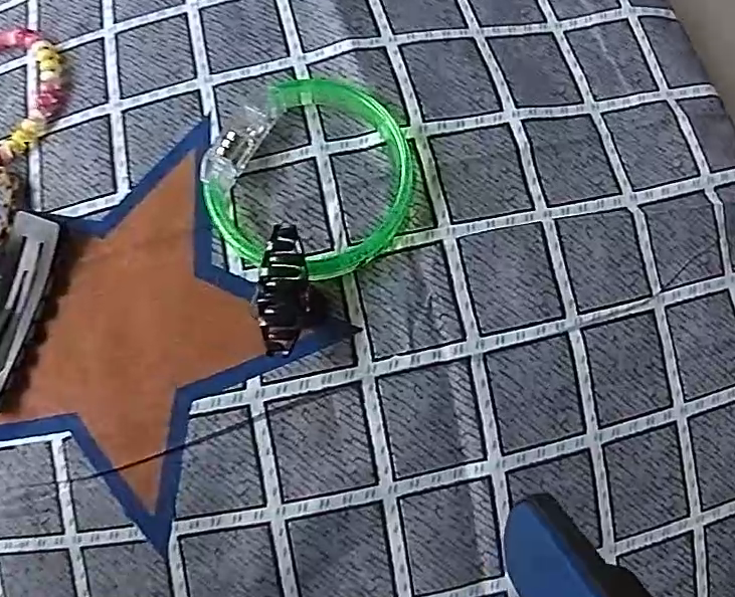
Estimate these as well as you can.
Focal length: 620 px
Q: i need the depth for the point at (69,576)
A: From where the picture was taken, the point at (69,576) is about 19.7 cm away.
Q: What's the depth of the black hair clip at pixel (12,314) in this frame?
A: The depth at the black hair clip at pixel (12,314) is 21.4 cm.
Q: Is the separation between the point at (692,180) and the camera under 50 cm? True or false?
A: true
Q: Could you check if the brown star at pixel (138,334) is closer to the camera than 50 cm? True or false?
A: true
Q: Taking depth into account, what's the distance between the brown star at pixel (138,334) and the black hair clip at pixel (12,314)?
A: Going straight from the brown star at pixel (138,334) to the black hair clip at pixel (12,314) covers 5.4 cm.
Q: What's the as-the-crow-flies distance from the point at (450,203) to the point at (692,180)?
A: The actual distance between the point at (450,203) and the point at (692,180) is close to 10.7 cm.
Q: Along the viewing direction, how far away is the point at (652,208)?
A: The point at (652,208) lies at roughly 23.1 cm from the camera.
Q: I want to know how far the point at (217,382) is from the camera.
A: The camera's distance to the point at (217,382) comes out to 21.4 cm.
